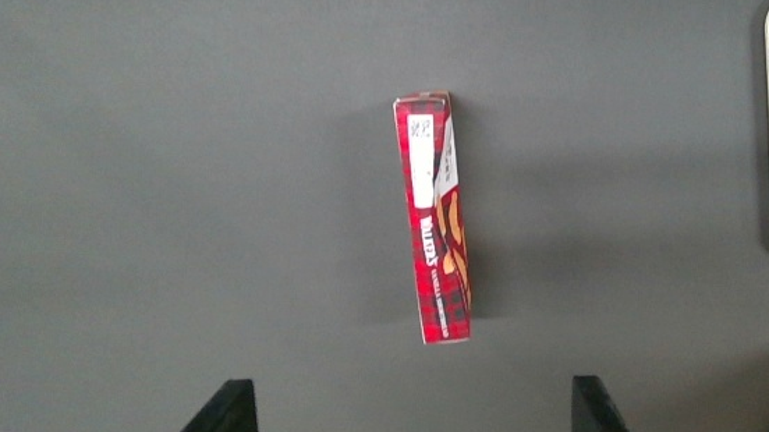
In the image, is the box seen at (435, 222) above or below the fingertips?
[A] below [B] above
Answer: [B] above
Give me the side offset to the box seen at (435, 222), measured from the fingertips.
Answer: 0.002 m right
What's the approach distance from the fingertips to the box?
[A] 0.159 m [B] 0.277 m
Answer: [B] 0.277 m
